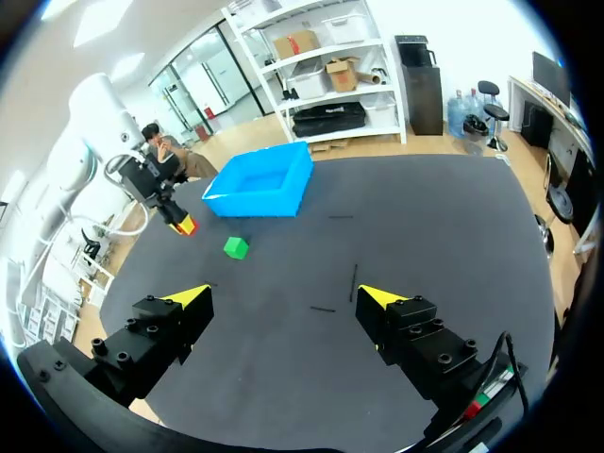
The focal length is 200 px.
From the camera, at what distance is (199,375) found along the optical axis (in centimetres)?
23.0

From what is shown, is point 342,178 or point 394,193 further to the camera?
point 342,178

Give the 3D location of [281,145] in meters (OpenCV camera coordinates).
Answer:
(-0.022, -0.172, 0.442)

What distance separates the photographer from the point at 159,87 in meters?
2.972

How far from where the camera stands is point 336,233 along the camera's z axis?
0.327 m

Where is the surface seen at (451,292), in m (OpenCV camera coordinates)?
(0.211, 0.095, 0.187)

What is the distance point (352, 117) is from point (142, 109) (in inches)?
183.88

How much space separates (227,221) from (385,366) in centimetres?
43.2

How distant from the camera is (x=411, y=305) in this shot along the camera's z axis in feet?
0.233

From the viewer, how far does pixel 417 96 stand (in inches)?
47.85

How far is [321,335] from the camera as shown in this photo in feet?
0.746

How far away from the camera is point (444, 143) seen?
1.297 meters

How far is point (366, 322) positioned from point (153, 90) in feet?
17.299

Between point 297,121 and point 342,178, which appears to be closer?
point 342,178

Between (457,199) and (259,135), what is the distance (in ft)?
9.285

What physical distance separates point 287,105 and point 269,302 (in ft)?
5.683

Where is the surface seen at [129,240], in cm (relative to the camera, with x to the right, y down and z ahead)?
(-266.6, 33.4, 249.5)

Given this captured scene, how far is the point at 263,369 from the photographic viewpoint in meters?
0.217

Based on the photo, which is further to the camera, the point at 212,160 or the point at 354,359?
the point at 212,160

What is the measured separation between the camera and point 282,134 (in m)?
2.417

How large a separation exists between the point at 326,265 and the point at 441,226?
19.9 cm

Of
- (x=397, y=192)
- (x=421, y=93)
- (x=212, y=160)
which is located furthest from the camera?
(x=212, y=160)

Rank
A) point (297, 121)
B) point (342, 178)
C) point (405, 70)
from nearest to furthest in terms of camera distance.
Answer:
point (342, 178) < point (405, 70) < point (297, 121)
